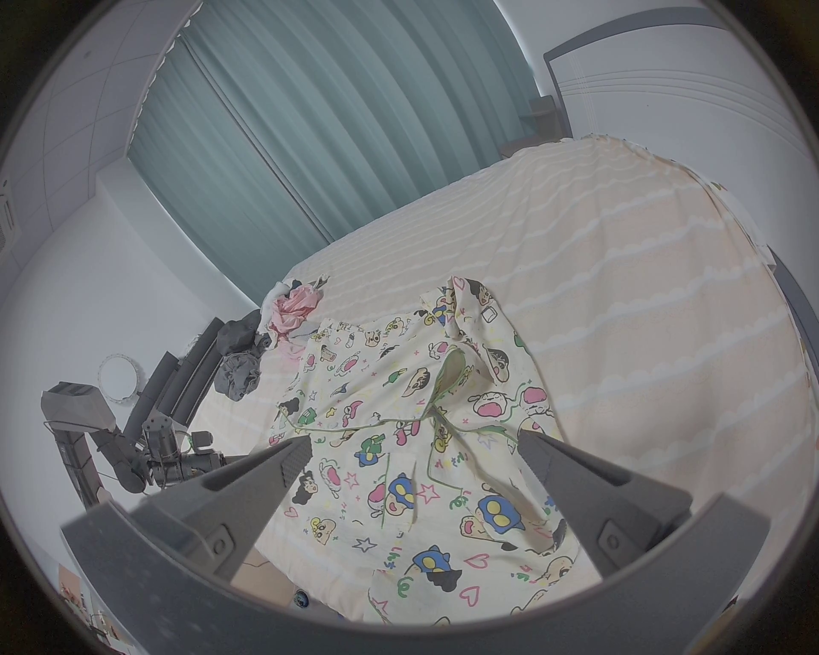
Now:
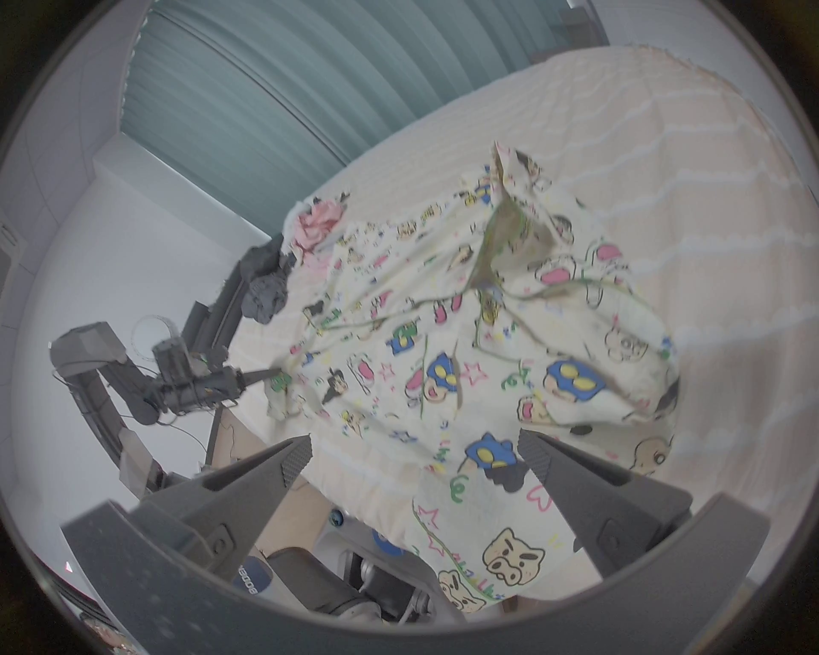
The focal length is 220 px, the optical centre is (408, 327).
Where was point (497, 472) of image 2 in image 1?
[436, 576]
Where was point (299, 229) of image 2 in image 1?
[276, 313]
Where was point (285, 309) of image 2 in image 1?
[256, 391]
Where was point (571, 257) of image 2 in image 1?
[503, 395]
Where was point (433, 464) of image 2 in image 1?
[384, 569]
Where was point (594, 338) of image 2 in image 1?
[516, 473]
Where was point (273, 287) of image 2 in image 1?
[246, 366]
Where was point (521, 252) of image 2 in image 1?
[465, 385]
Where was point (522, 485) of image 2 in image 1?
[455, 587]
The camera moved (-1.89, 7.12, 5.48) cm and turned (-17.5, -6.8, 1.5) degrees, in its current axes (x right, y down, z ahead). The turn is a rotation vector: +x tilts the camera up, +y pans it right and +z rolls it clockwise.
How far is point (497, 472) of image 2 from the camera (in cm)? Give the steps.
Same point in image 1: (436, 576)
Lens distortion: too large to triangulate
Estimated depth ≈ 14.8 cm
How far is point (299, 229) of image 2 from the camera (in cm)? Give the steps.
Same point in image 1: (276, 313)
Lens distortion: too large to triangulate
Estimated depth ≈ 62.5 cm
